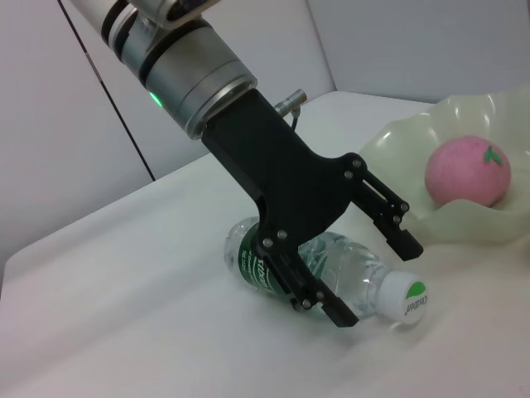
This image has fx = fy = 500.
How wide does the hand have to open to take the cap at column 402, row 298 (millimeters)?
31 mm or so.

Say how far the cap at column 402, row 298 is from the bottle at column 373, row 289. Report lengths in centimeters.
Straight line: 2.3 cm.

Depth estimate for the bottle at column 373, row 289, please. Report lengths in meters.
0.328 m from the camera.

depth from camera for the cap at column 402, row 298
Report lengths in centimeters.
I'd say 31.0 cm.

